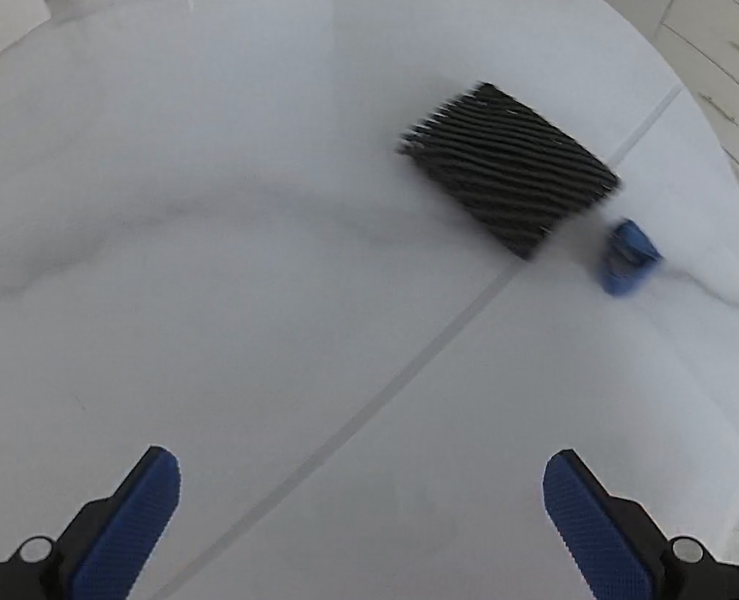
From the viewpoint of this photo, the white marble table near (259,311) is 25.4 centimeters away.
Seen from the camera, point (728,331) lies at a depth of 26.2 centimeters.
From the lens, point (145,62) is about 35.9 centimeters away.
